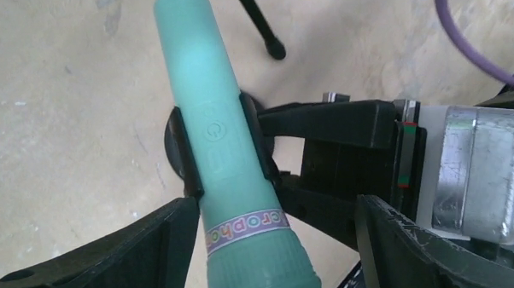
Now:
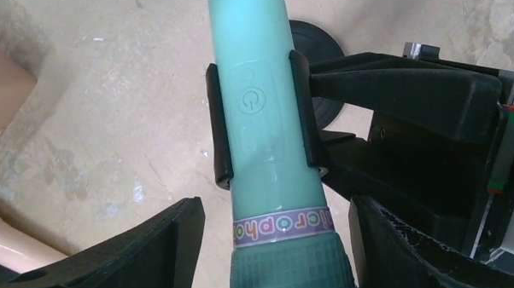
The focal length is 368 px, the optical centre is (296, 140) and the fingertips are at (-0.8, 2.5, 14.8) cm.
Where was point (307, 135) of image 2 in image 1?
[262, 154]
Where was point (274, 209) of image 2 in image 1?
[243, 212]
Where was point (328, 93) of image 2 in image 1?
[270, 128]
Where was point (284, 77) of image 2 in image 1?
[238, 112]
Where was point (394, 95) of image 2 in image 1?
[322, 123]
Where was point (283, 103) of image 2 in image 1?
[240, 131]
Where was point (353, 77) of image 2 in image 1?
[289, 113]
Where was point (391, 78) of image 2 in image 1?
[318, 111]
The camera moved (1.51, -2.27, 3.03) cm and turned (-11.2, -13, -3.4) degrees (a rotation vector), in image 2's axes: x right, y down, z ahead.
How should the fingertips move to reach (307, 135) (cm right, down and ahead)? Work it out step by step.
Same point in image 1: (262, 154)
Lens distortion: small
Without the rotation = (262, 154) rotated by (11.2, 13, 3.4) degrees = (348, 82)
Shift in y = 82 - 135 = -53 px
Pixels from centre = 82 - 140 = -58 px
Depth = (focal length * move down - pixels from centre * move ahead) / shift = (368 * (-2.27) - (-58) * 3.03) / (-53) = (-835.36 - (-175.74)) / (-53) = -659.62 / (-53) = 12.4 cm
Right of the camera = (x - centre x) * depth / focal length = (307 - 296) * 12.4 / 368 = 0.4 cm
Down from the camera = (y - centre y) * depth / focal length = (135 - 140) * 12.4 / 368 = -0.2 cm
Offset = (right, down, depth) - fingertips = (0.4, -0.2, 12.4) - (-0.8, 2.5, 14.8) = (1.2, -2.7, -2.4) cm
Would the fingertips close on that exact spot? no
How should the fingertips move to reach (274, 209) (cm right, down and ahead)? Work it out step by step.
Same point in image 1: (243, 212)
Lens distortion: small
Without the rotation = (243, 212) rotated by (11.2, 13, 3.4) degrees = (325, 138)
Shift in y = 138 - 209 = -71 px
Pixels from centre = 138 - 140 = -2 px
Depth = (focal length * move down - pixels from centre * move ahead) / shift = (368 * (-2.27) - (-2) * 3.03) / (-71) = (-835.36 - (-6.06)) / (-71) = -829.3 / (-71) = 11.7 cm
Right of the camera = (x - centre x) * depth / focal length = (274 - 296) * 11.7 / 368 = -0.7 cm
Down from the camera = (y - centre y) * depth / focal length = (209 - 140) * 11.7 / 368 = 2.2 cm
Offset = (right, down, depth) - fingertips = (-0.7, 2.2, 11.7) - (-0.8, 2.5, 14.8) = (0.1, -0.3, -3.1) cm
Would the fingertips close on that exact spot? no
